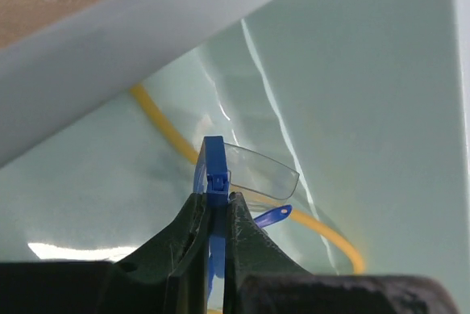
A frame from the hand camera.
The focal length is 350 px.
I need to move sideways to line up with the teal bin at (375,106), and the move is 6.9 centimetres to the right.
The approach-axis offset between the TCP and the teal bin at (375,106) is 3.4 centimetres.
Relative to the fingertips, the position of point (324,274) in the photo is lower.
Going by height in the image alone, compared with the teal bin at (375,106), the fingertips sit lower.
